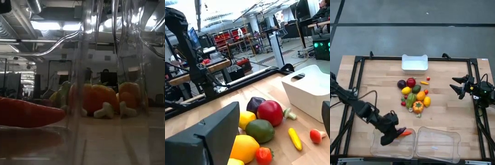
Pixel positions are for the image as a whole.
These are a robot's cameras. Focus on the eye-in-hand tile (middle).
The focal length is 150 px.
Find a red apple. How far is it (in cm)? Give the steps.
Location: (269, 112)
Endpoints: (259, 105), (282, 118)
Size in pixels = √((282 - 259)² + (118 - 105)²) = 26 px
True size ≈ 7.0 cm
Distance from the camera = focal length · true size / size in pixels = 150 · 7.0 / 26 = 40.4 cm
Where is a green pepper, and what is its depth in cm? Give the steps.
Location: (260, 129)
Endpoints: (249, 122), (272, 138)
Size in pixels = √((272 - 249)² + (138 - 122)²) = 28 px
True size ≈ 6.4 cm
Distance from the camera = focal length · true size / size in pixels = 150 · 6.4 / 28 = 34.3 cm
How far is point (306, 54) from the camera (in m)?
4.222
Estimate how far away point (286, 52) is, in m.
4.970
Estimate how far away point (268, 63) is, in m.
4.129
